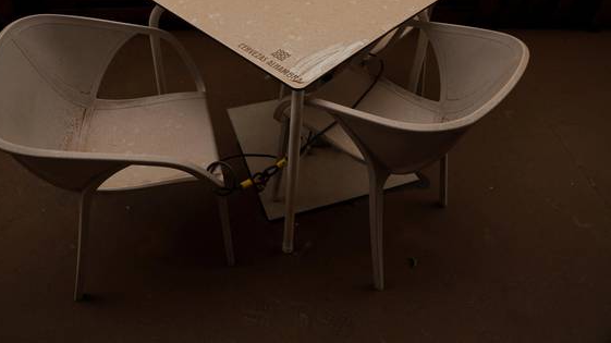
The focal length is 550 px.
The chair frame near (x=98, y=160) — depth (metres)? 1.22 meters.
